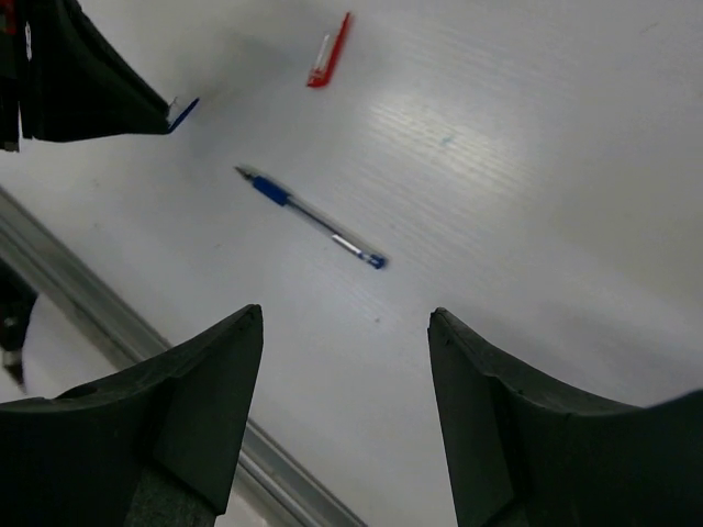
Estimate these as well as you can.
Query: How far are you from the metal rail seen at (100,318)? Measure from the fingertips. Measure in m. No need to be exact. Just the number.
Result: 0.38
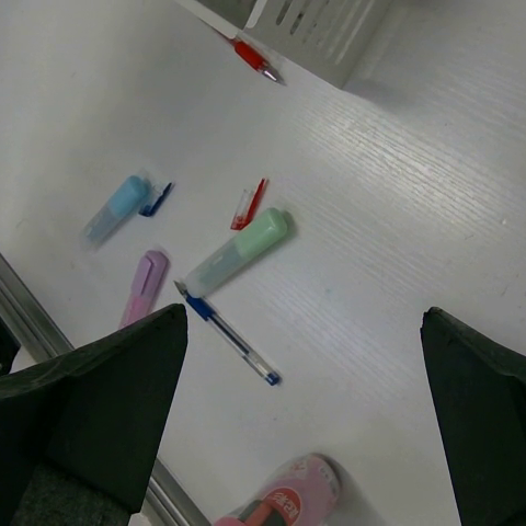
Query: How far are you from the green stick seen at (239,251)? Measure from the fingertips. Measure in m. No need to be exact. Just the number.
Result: 0.20
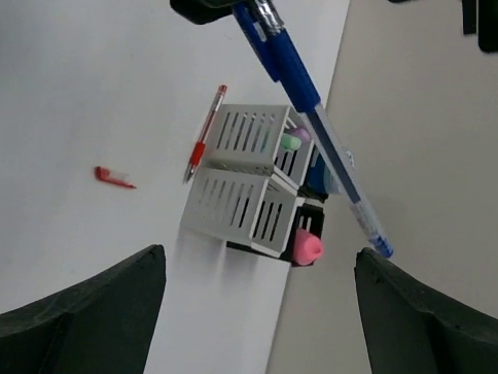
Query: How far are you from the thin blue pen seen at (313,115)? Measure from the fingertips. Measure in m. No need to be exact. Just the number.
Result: 0.06
